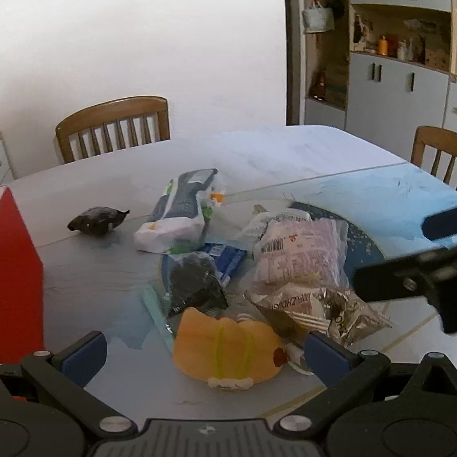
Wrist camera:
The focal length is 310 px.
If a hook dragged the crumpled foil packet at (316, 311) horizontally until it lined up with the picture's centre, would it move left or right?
left
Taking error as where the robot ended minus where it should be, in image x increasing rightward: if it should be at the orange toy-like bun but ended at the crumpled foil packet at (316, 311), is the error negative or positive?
positive
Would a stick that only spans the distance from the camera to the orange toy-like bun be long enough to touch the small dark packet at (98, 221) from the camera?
no
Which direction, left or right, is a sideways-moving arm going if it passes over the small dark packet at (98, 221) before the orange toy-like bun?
right
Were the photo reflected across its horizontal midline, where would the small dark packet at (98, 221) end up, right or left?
left
